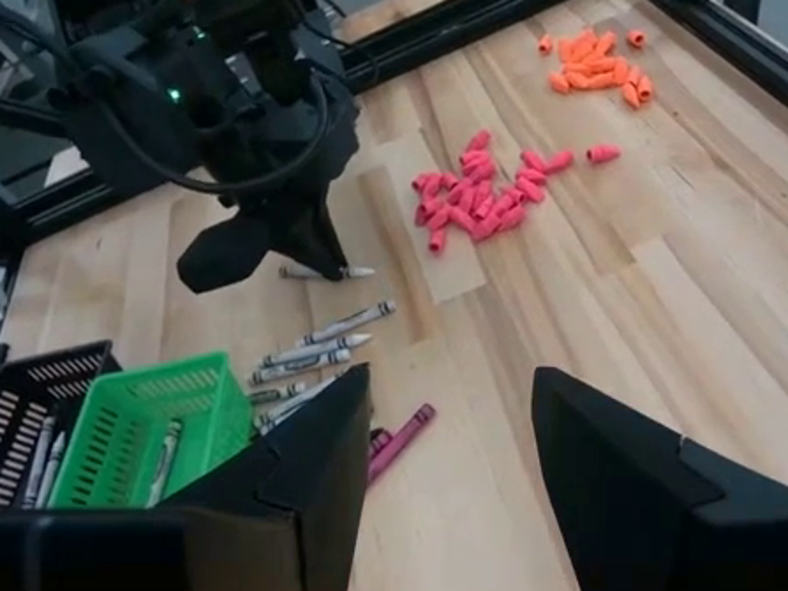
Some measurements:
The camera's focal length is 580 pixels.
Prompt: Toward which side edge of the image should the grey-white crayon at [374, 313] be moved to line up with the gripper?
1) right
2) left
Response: 1

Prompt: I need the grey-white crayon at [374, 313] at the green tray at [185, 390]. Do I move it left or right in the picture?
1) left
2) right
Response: 1

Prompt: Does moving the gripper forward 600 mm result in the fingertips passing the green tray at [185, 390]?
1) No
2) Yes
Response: 2

